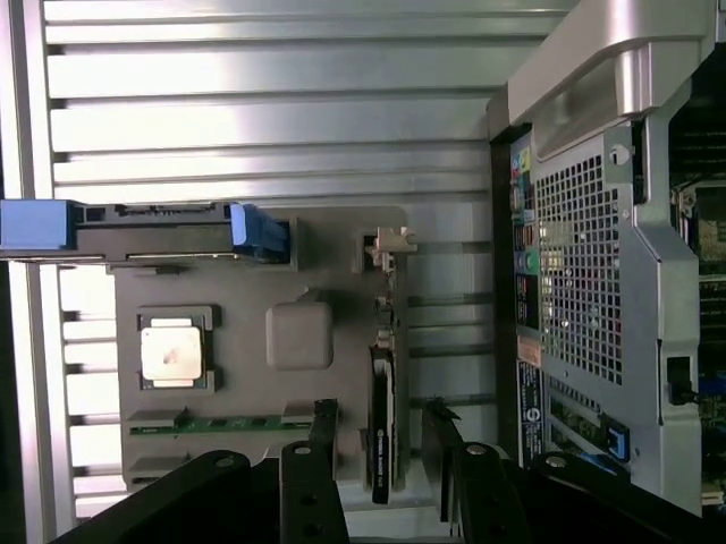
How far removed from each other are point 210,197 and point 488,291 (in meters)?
0.226

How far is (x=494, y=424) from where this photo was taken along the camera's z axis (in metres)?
0.349

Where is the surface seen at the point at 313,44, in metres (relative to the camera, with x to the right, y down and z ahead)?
(-0.037, -0.177, 0.338)

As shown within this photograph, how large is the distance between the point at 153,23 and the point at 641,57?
0.330 m

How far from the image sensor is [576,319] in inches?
9.70

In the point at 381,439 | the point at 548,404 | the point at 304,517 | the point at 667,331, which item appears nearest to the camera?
the point at 304,517

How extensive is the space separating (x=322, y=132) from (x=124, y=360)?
0.749 ft

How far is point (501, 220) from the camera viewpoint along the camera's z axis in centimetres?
32.8

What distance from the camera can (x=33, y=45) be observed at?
335 millimetres

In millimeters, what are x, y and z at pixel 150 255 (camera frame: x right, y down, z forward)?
(-88, -9, 185)

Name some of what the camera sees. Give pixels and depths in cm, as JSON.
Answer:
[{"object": "gpu", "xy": [382, 425], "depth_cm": 26.6}]

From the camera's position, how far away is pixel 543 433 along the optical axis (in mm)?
334

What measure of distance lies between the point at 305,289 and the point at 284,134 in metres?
0.120

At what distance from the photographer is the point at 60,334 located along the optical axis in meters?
0.339

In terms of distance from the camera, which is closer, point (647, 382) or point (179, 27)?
point (647, 382)

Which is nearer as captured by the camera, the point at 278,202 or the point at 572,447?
the point at 572,447

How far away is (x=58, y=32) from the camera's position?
335 millimetres

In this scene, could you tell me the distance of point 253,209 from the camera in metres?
0.183
